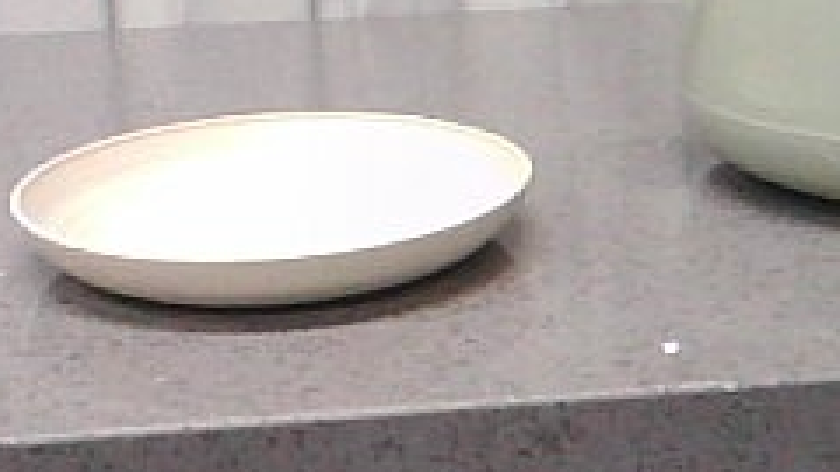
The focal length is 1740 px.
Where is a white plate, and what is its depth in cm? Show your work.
Position in the image: (309, 204)
Endpoints: (12, 209), (512, 209)
Apparent size = 512 - 12 = 500 px
Physical size: about 18.7 cm
Distance from the camera = focal length * physical size / apparent size = 1740 * 18.7 / 500 = 65.1 cm
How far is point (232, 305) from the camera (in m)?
0.600
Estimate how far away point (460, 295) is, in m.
0.608
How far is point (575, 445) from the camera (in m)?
0.525
